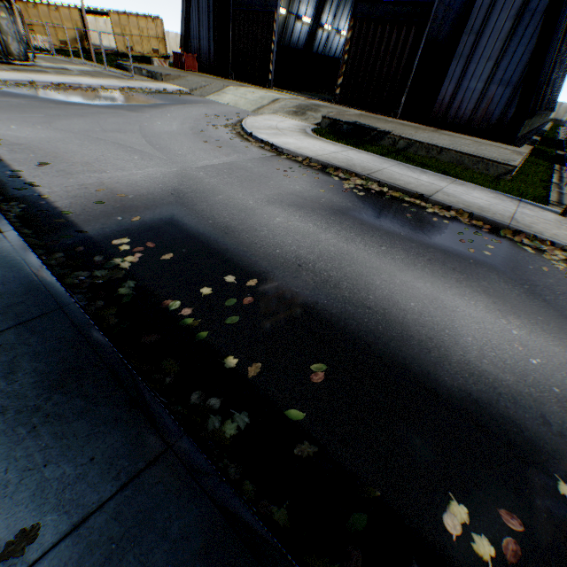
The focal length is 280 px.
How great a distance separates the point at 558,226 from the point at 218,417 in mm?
8845

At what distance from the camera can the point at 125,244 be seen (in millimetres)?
4156

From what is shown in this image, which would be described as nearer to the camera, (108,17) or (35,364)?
(35,364)

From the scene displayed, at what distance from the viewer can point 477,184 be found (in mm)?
9305

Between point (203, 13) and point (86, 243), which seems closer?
point (86, 243)

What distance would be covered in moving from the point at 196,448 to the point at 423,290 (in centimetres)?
371

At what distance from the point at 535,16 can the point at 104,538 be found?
807 inches

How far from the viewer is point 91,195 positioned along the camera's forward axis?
5242 mm

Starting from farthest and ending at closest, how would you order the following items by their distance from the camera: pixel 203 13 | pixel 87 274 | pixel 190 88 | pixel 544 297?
pixel 203 13 → pixel 190 88 → pixel 544 297 → pixel 87 274

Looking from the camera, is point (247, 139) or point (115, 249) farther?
point (247, 139)

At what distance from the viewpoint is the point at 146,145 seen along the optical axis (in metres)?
8.18

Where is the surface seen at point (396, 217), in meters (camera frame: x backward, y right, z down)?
(-6.42, 2.56, -1.50)

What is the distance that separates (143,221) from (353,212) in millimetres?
4246

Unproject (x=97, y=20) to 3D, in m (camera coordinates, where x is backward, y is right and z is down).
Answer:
(-34.81, -22.79, -32.26)

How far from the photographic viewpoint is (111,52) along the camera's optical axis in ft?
99.7

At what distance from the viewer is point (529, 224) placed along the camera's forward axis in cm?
667

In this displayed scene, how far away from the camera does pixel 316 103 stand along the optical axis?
59.3 feet

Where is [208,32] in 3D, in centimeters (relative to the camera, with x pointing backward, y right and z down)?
(-2330, -615, -2064)

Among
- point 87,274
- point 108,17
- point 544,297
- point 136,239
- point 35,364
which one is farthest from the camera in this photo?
point 108,17

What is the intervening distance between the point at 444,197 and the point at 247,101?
14.5m

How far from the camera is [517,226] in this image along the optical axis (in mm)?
6461

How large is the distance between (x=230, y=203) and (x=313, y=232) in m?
1.85

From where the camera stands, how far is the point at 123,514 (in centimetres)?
165
